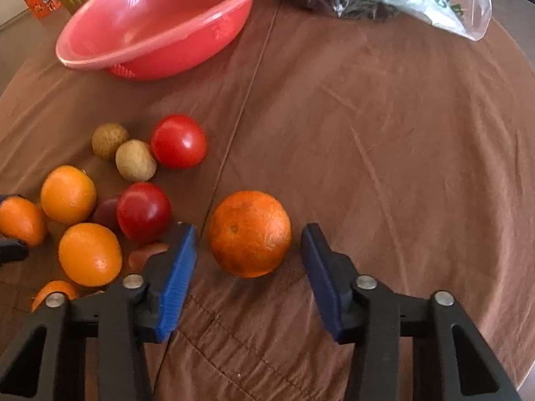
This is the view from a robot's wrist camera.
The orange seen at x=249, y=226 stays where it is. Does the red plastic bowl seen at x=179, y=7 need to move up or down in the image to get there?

down

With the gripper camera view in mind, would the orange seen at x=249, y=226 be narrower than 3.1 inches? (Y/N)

Y

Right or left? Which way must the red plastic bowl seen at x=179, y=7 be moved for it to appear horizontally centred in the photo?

right

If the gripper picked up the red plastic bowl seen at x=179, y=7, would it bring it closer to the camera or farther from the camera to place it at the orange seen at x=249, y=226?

closer

